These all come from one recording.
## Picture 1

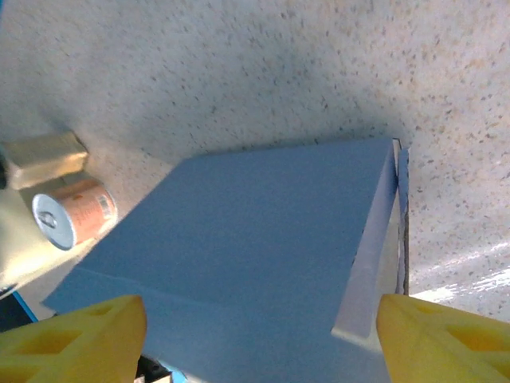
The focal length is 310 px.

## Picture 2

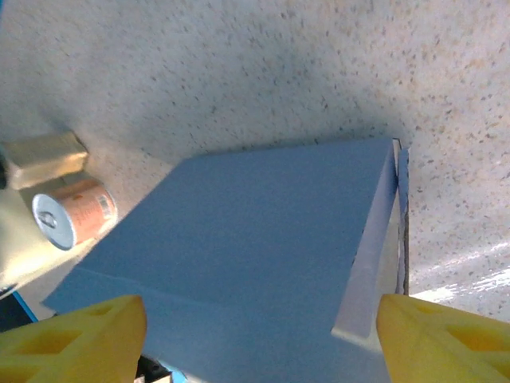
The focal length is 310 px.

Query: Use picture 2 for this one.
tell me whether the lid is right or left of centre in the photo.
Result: left
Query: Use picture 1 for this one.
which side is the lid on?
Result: left
